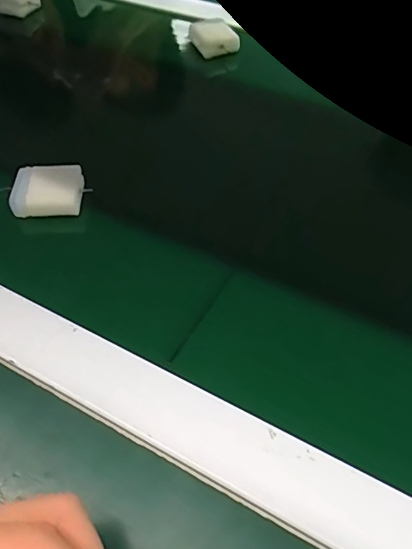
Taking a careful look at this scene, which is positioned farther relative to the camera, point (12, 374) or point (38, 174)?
point (38, 174)

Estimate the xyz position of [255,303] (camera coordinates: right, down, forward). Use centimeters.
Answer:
(7.4, 4.3, 68.3)

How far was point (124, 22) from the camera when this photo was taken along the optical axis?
2.679 feet

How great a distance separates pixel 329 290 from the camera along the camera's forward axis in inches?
26.98

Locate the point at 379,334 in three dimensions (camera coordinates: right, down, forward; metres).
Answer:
(0.250, 0.086, 0.657)

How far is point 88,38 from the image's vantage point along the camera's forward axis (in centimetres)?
86.1

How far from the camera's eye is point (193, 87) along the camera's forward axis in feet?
3.75

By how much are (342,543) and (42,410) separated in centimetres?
16.9

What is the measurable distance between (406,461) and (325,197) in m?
0.37

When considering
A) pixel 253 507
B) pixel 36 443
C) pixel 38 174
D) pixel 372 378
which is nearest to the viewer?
pixel 253 507

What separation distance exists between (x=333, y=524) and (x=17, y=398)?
180 mm

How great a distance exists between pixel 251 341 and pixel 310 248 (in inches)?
6.44

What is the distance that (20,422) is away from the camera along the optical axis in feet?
0.83

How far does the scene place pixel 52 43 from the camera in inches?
33.89

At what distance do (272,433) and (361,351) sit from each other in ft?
1.48

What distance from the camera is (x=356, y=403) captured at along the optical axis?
630 millimetres

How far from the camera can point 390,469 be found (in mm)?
591

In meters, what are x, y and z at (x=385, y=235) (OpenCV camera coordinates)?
(0.260, -0.056, 0.668)

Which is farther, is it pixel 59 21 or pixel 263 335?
pixel 59 21

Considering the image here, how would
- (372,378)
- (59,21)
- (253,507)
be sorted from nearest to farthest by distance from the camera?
(253,507) < (372,378) < (59,21)

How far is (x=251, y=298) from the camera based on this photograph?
68.2 centimetres

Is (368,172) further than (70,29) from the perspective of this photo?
No

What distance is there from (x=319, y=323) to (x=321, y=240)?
0.403 feet
